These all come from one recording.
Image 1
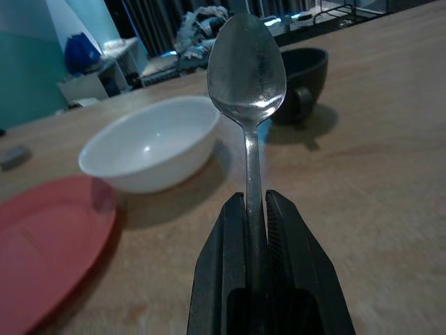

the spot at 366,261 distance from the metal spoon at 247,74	13.2 centimetres
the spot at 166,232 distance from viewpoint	24.2 centimetres
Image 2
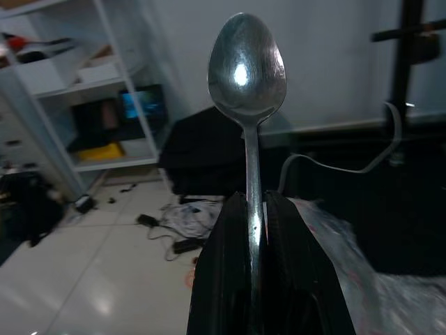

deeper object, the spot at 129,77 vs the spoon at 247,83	the spot at 129,77
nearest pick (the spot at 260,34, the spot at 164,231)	the spot at 260,34
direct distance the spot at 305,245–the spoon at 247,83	8.2 centimetres
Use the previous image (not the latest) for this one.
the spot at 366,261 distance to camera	17.0 centimetres
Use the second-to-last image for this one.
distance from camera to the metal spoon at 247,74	14.2 centimetres
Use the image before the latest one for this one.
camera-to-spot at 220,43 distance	14.5 centimetres
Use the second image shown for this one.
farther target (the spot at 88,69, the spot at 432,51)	the spot at 88,69
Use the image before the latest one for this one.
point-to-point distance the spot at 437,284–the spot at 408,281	1.3 centimetres
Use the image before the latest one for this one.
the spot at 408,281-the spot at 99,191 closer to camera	the spot at 408,281
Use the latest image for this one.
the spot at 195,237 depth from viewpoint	113.2 centimetres
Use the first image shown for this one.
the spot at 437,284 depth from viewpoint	15.0 centimetres
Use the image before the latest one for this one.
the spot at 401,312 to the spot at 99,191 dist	27.9 centimetres
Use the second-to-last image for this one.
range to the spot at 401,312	14.4 centimetres
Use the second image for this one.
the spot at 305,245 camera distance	7.4 centimetres
